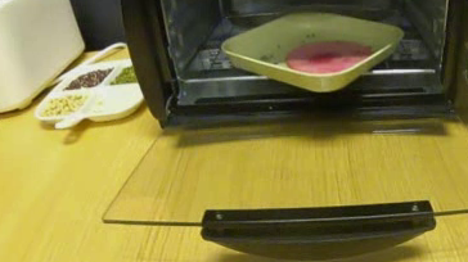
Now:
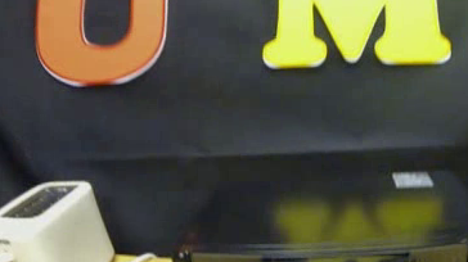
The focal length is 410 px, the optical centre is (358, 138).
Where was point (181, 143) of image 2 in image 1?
out of view
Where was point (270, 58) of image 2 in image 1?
out of view
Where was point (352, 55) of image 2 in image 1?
out of view
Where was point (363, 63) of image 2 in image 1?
out of view
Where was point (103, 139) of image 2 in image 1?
out of view
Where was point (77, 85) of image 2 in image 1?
out of view
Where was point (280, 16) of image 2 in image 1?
out of view
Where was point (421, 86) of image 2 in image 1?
out of view
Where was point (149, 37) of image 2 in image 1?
out of view
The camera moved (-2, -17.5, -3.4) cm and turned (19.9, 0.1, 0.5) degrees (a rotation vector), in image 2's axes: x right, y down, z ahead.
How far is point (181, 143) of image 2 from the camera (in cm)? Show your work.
Same point in image 1: out of view, so can't triangulate
Depth ≈ 64.1 cm
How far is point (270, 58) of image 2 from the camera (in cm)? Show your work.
Same point in image 1: out of view, so can't triangulate
Depth ≈ 66.2 cm
